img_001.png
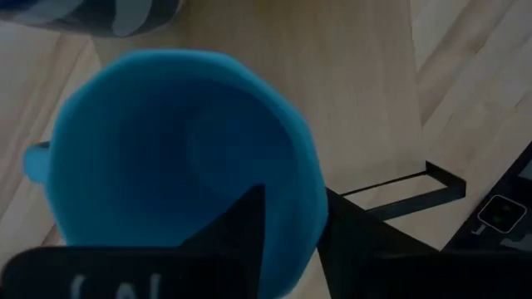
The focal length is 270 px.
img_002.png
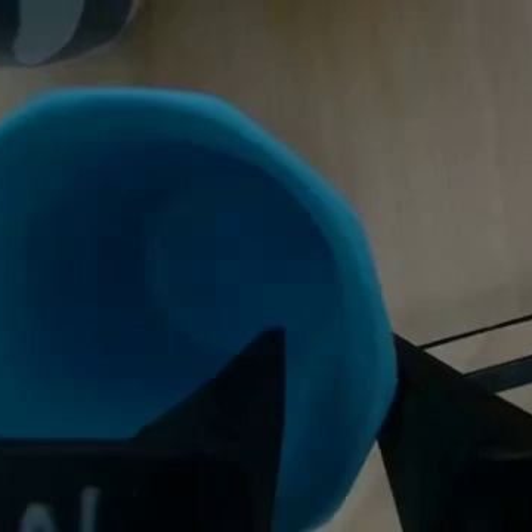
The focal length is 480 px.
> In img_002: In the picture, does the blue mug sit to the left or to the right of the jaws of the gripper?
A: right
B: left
B: left
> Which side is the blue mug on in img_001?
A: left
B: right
A: left
